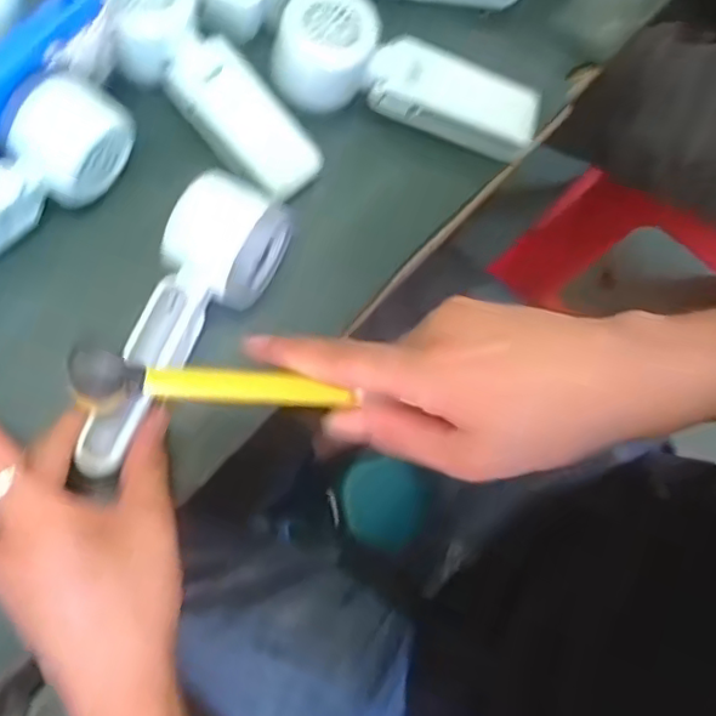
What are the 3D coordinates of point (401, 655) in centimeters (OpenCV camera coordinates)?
(2.4, 20.8, 51.8)

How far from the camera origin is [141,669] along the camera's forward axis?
295 millimetres

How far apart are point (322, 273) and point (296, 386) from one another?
119 millimetres

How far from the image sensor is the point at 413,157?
0.449 metres

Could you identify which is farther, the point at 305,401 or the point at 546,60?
the point at 546,60

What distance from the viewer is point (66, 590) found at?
289 mm

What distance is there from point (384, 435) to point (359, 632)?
0.807ft

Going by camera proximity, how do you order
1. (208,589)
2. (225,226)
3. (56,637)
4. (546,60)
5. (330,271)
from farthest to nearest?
(208,589) → (546,60) → (330,271) → (225,226) → (56,637)

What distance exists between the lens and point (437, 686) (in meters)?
0.484

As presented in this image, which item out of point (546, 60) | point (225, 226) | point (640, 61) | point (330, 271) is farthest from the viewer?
point (640, 61)

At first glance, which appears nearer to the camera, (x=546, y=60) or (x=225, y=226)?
(x=225, y=226)

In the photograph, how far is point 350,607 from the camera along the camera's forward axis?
53.9cm

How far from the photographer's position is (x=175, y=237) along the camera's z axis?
361mm

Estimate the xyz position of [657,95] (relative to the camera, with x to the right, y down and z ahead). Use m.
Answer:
(0.280, -0.257, 0.715)

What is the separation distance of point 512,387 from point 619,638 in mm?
168

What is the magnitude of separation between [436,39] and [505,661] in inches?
14.72

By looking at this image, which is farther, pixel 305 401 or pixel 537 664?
pixel 537 664

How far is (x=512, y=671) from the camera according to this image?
15.17 inches

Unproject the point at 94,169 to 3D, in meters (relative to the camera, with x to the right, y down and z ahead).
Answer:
(-0.151, -0.107, 0.374)

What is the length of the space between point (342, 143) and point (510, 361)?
0.204 metres

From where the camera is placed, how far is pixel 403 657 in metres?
0.518

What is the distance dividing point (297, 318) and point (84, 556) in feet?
0.616

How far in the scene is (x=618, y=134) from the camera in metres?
0.735
